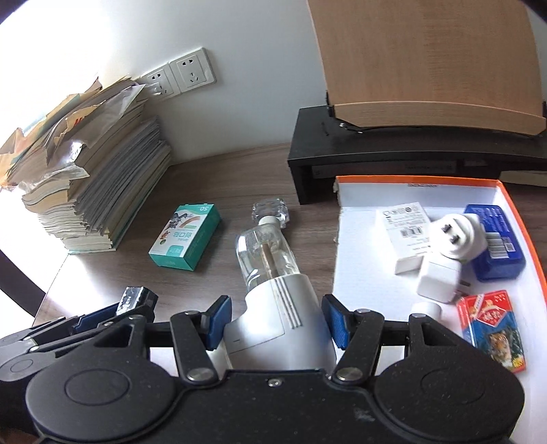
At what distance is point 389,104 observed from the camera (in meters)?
0.28

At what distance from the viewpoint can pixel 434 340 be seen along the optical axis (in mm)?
73

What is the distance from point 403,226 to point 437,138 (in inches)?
5.71

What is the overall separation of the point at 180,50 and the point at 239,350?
0.55m

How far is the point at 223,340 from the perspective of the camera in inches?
4.42

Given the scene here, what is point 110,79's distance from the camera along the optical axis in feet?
1.43

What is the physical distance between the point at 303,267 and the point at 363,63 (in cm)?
28.5

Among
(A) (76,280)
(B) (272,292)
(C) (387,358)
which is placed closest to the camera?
(B) (272,292)

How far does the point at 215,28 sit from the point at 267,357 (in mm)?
530

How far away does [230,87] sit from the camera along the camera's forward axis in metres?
0.45

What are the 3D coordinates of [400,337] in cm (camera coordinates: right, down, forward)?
(4.9, 3.8, 8.5)

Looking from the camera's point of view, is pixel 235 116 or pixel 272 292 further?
pixel 235 116

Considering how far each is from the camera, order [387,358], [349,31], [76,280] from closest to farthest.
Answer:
[387,358] < [349,31] < [76,280]

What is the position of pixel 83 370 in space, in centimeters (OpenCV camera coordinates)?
(-5.0, 3.5, 4.7)

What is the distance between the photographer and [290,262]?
0.13 meters

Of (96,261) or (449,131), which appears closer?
(449,131)

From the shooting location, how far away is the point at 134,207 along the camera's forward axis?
1.563 ft

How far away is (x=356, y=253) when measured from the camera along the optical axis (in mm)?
283

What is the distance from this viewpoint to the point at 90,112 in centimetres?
30.5

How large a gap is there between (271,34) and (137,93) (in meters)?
0.28

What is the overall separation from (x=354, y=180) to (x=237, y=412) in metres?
0.30

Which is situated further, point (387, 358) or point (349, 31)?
point (349, 31)

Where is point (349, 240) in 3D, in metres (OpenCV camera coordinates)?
(0.090, 0.001, 0.298)
